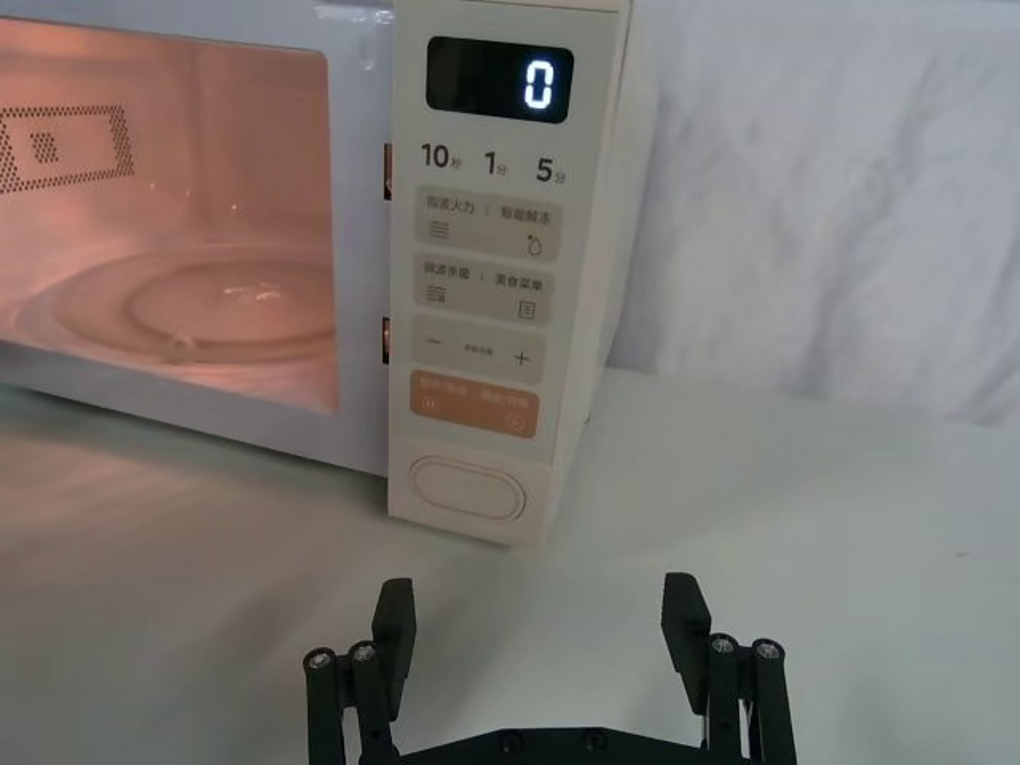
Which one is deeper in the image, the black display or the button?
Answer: button
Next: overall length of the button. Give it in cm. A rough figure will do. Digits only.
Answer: 6
